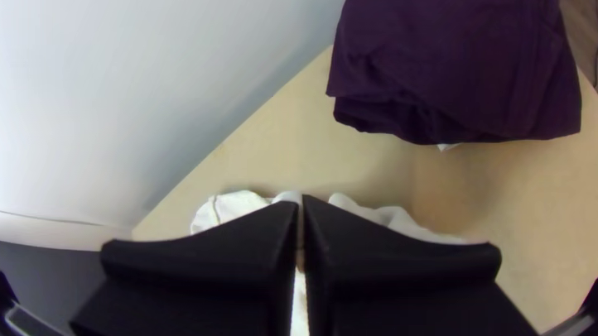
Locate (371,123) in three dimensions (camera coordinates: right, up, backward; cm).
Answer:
(9.7, 5.8, -37.0)

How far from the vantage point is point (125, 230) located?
1.242m

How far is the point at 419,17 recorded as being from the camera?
0.790 ft

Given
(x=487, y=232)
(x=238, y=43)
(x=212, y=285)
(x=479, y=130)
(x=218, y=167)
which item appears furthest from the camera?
(x=218, y=167)

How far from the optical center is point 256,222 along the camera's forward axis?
0.072 meters

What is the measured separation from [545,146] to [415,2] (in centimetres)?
24.1

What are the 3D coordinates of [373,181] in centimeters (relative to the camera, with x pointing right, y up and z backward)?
(10.7, -2.1, -39.9)

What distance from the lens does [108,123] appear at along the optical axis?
0.581 m

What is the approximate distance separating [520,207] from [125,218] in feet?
4.467

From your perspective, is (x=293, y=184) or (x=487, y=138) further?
(x=293, y=184)

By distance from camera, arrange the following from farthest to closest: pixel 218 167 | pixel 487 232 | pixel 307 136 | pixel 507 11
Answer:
1. pixel 218 167
2. pixel 307 136
3. pixel 487 232
4. pixel 507 11

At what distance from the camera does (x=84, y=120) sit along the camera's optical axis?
0.533 metres

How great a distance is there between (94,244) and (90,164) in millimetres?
986

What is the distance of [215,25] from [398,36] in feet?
1.190

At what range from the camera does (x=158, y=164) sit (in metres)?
0.822

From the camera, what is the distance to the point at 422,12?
237 mm

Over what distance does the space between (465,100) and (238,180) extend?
44.2 centimetres

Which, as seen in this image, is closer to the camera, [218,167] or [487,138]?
[487,138]

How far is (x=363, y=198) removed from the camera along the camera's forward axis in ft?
1.334

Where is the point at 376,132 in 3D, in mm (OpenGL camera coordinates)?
(107, 47, -382)

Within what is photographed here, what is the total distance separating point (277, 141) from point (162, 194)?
703 mm

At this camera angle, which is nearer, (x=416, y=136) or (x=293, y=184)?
(x=416, y=136)

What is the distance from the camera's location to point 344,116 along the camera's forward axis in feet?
1.175
